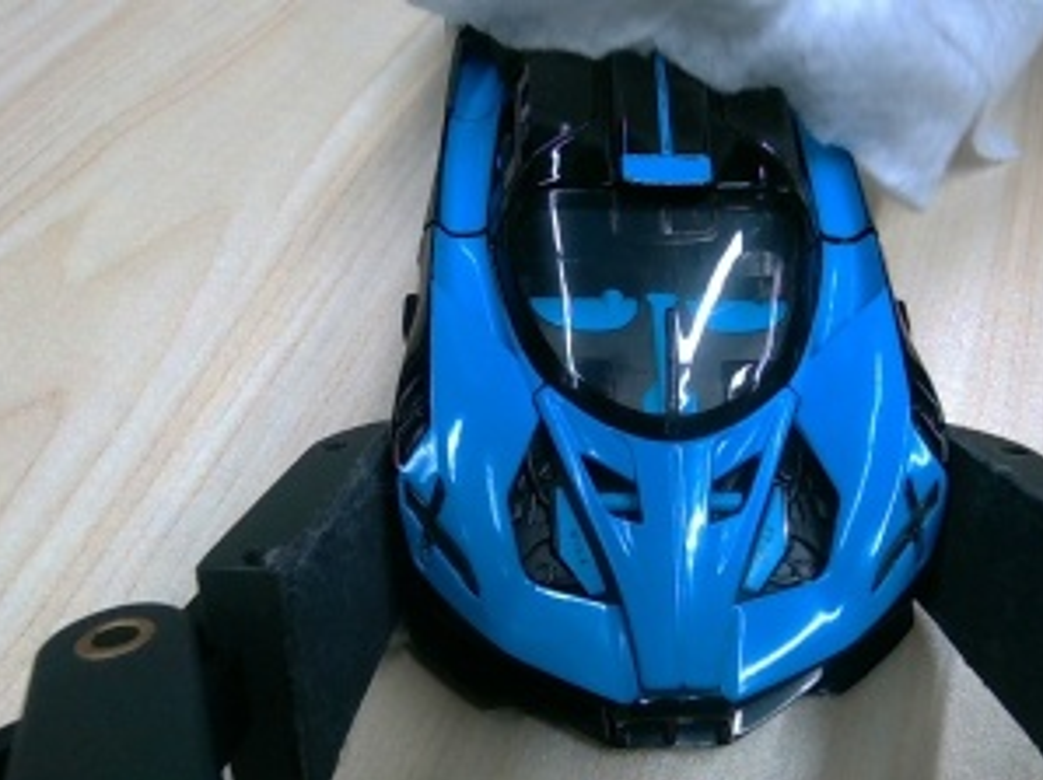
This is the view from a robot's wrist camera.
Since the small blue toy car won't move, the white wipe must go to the left in the image to meet it.
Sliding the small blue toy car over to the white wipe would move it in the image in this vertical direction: up.
